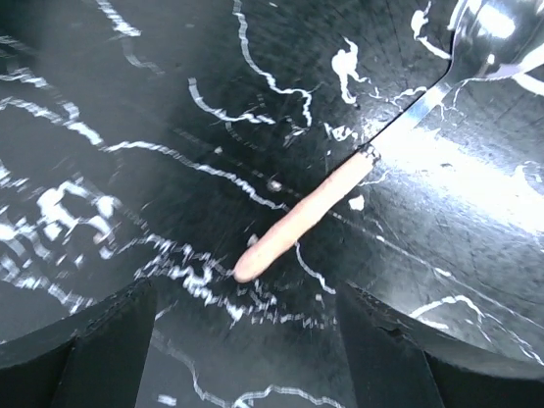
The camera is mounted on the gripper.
How deep is the spoon relative to the fingertips, in the gripper's pointing direction?
[A] 12.1 centimetres [B] 23.1 centimetres [C] 6.3 centimetres
=> [C]
The spoon right of the gripper?
[A] No [B] Yes
=> [B]
